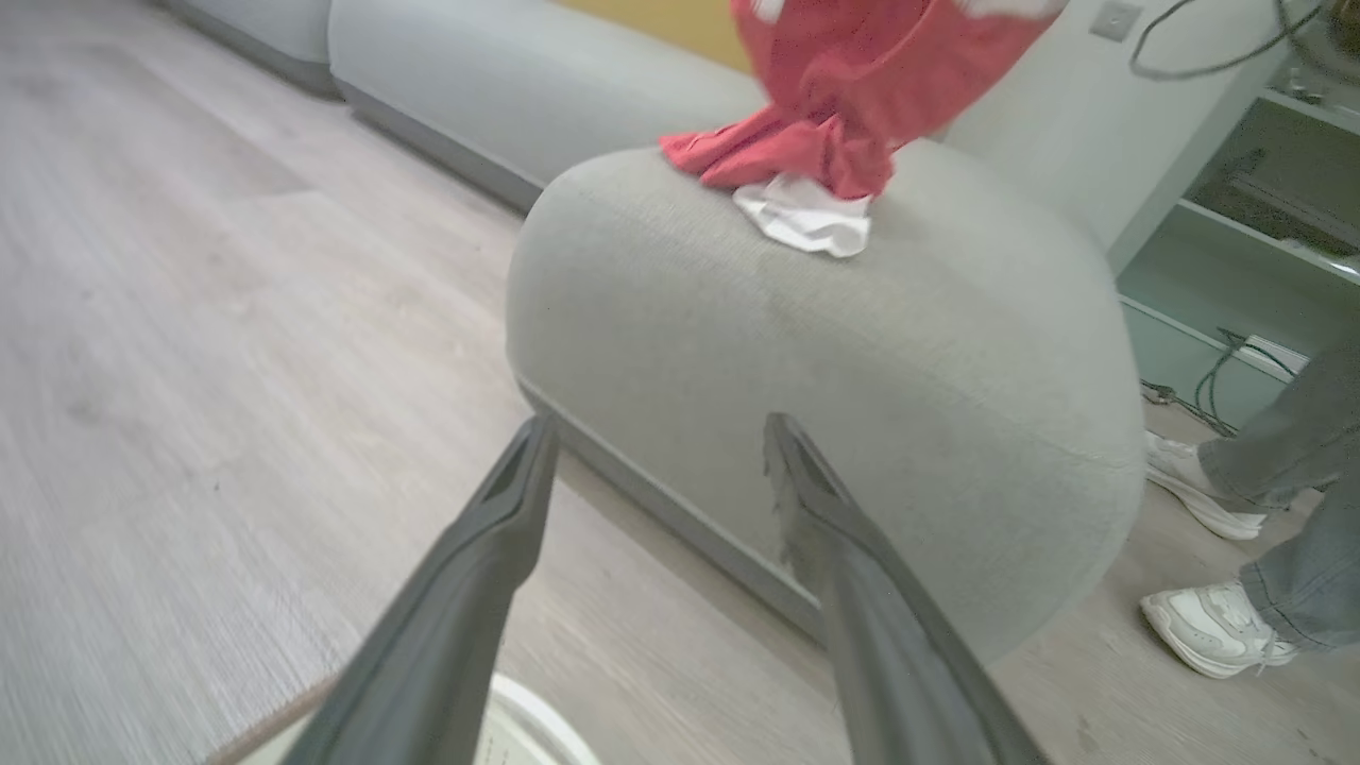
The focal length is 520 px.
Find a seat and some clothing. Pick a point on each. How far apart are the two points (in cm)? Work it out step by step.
Seat: at (808, 360), depth ≈ 39.4 cm
Clothing: at (839, 117), depth ≈ 42.6 cm
Gap across the image ≈ 20.6 cm
Depth gap = 42.6 - 39.4 = 3.2 cm
Straight-line distance = √(gap across the image² + depth gap²) = √(20.6² + 3.2²) = 20.8 cm
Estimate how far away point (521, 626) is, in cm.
49.3
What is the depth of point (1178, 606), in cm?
65.2
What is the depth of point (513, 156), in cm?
108.7
